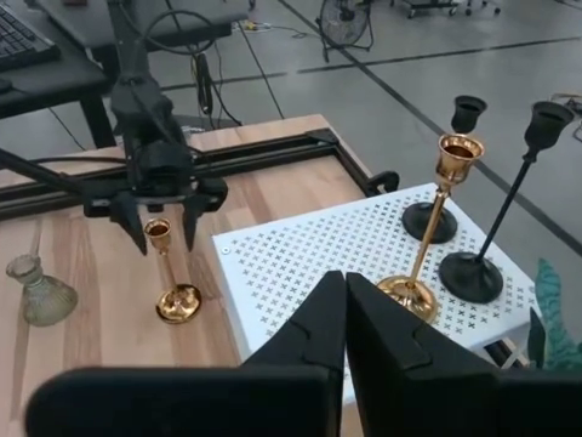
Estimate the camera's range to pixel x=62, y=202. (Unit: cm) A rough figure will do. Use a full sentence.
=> From where the picture was taken, pixel x=62, y=202 is about 73 cm away.
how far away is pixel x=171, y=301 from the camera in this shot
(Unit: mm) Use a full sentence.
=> Pixel x=171, y=301 sits 585 mm from the camera.
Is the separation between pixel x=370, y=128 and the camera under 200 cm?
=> no
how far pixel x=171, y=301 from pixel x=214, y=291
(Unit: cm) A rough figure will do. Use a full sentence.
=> The direct distance between pixel x=171, y=301 and pixel x=214, y=291 works out to 6 cm.
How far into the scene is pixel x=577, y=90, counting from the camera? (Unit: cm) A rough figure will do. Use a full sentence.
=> The camera sees pixel x=577, y=90 at a depth of 316 cm.
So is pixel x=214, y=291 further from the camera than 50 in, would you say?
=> no
